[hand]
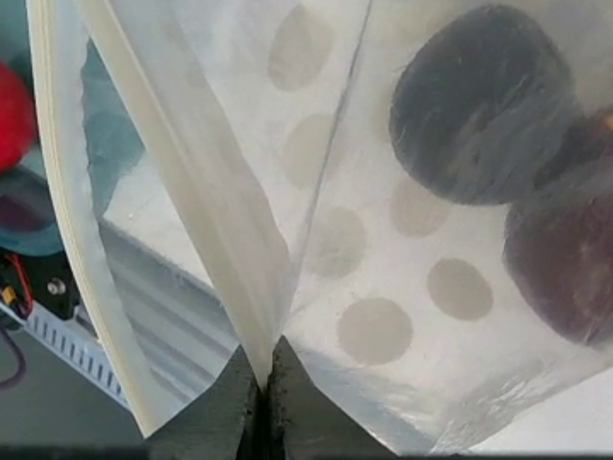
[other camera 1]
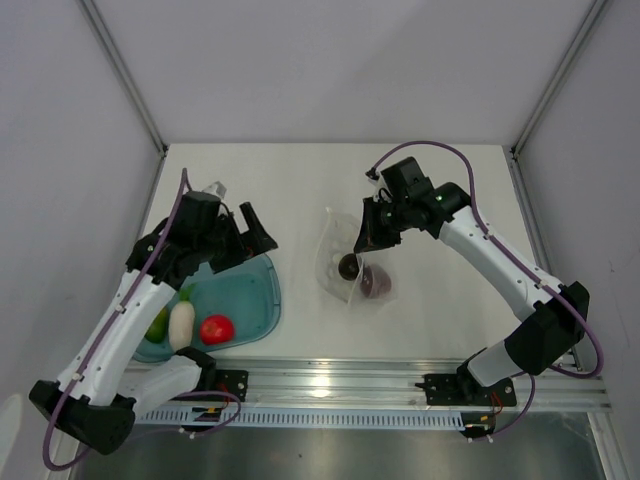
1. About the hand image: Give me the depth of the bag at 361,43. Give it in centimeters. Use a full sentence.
Seen from the camera, the bag at 361,43 lies at a depth of 35 centimetres.
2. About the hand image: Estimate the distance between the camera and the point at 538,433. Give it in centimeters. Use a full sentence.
The camera sees the point at 538,433 at a depth of 37 centimetres.
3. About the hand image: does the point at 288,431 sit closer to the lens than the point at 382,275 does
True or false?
True
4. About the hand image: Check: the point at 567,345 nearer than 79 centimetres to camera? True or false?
True
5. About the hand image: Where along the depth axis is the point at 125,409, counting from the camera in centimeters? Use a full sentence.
In camera coordinates, the point at 125,409 has a depth of 54 centimetres.
